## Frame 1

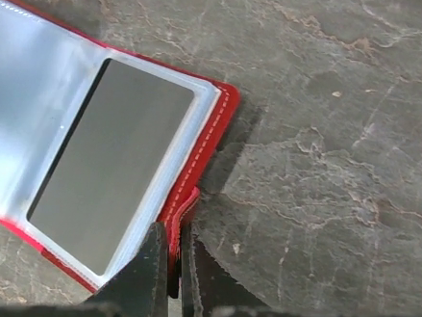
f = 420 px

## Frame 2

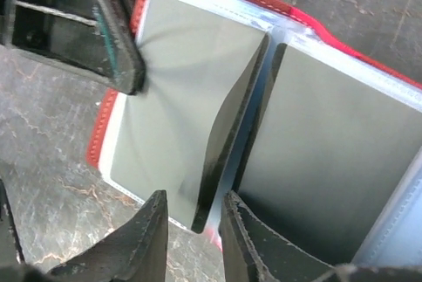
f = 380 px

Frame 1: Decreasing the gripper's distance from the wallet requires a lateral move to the left.
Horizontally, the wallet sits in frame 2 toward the right.
